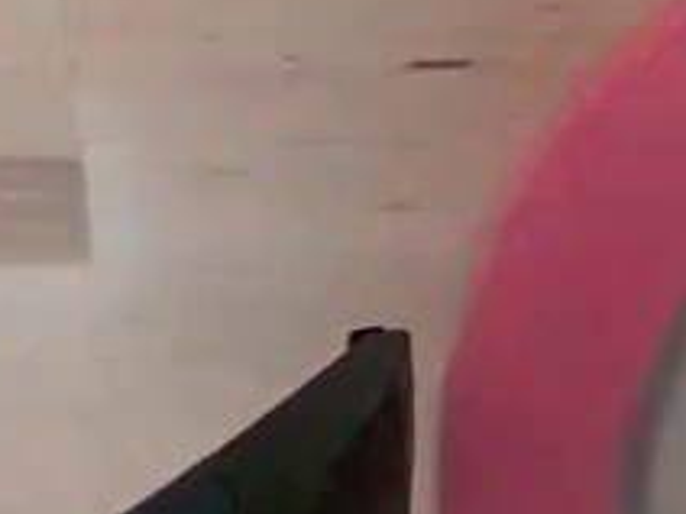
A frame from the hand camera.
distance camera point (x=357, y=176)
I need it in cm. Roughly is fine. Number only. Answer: 12
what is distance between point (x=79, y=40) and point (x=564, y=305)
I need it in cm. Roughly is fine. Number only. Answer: 6
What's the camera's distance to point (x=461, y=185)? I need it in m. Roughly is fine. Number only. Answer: 0.12
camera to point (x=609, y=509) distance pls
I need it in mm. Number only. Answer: 100
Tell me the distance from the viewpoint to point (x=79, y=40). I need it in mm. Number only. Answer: 123
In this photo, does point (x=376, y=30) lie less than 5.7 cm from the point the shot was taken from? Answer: No.
